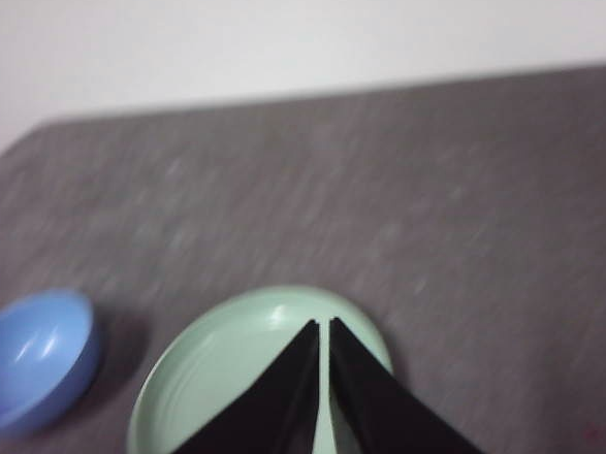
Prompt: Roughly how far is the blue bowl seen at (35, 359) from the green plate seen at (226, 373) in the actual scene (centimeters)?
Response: 19.7

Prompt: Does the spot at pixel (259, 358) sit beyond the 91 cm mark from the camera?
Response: No.

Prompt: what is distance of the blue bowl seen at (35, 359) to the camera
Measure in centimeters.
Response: 45.3

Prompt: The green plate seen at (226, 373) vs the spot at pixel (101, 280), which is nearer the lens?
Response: green plate seen at (226, 373)

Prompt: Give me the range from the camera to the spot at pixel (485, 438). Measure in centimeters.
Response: 31.1

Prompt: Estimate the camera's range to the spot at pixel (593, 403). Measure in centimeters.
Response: 30.9

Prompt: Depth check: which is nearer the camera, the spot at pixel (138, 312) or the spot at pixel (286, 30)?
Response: spot at pixel (138, 312)

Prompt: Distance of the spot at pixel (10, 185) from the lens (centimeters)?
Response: 78.3

